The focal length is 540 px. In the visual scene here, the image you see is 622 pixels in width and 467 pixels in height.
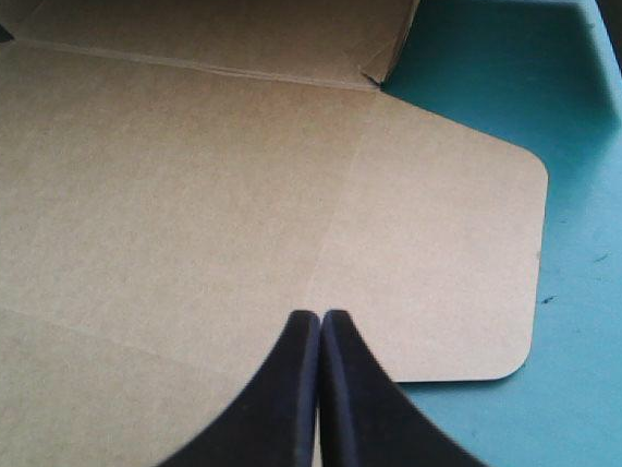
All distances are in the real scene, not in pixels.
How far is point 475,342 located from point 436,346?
0.017m

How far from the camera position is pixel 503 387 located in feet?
0.752

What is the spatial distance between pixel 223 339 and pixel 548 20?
266 millimetres

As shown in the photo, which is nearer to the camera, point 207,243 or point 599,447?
point 599,447

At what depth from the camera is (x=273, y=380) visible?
8.9 cm

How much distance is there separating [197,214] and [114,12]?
190mm

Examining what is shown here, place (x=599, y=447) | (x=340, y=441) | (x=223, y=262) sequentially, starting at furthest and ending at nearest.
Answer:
(x=223, y=262), (x=599, y=447), (x=340, y=441)

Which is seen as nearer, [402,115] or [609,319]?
[609,319]

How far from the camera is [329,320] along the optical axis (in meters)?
0.112

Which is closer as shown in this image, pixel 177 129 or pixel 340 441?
pixel 340 441

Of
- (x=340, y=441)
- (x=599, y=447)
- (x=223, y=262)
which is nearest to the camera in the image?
(x=340, y=441)

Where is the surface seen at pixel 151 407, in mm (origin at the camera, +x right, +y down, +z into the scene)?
(-70, 76, 243)

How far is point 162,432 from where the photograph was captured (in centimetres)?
23.7

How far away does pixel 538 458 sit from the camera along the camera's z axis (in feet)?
0.707

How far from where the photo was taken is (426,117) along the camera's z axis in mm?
300

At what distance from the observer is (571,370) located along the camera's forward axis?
0.228 metres

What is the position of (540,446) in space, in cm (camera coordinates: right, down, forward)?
(9.0, 8.3, 21.7)

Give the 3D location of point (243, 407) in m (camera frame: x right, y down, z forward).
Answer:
(-0.010, 0.026, 0.081)

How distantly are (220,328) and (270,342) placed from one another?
0.025m

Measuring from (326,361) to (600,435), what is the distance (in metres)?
0.172

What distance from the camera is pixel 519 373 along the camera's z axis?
0.231 meters

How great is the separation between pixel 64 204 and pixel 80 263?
0.136ft

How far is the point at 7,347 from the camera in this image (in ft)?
0.873
